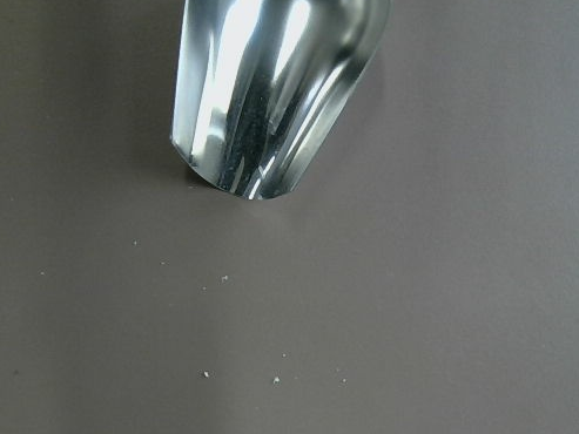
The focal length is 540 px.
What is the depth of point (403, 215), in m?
0.304
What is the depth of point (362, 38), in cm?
27.4
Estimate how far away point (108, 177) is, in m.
0.302
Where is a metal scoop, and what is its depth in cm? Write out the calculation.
Pixel: (250, 135)
Edge pixels: (178, 82), (347, 99)
Size in pixels = √((347 − 178)² + (99 − 82)²) = 170 px
Real size ≈ 8.6 cm
Depth = focal length × real size / size in pixels = 540 × 8.6 / 170 = 27.3 cm
